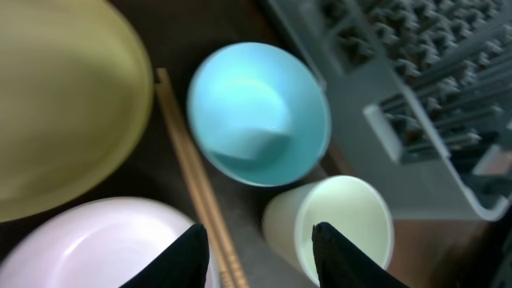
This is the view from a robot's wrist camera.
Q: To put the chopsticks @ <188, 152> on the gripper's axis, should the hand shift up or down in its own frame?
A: down
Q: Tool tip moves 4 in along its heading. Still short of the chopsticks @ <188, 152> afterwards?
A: Yep
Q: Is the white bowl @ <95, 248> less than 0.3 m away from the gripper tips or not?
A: Yep
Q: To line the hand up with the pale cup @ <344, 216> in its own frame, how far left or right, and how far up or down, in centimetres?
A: 6.7 to the right, then 6.6 down
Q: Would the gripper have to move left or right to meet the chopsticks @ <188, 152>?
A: left
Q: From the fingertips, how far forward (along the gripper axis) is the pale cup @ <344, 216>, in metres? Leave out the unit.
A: 0.085
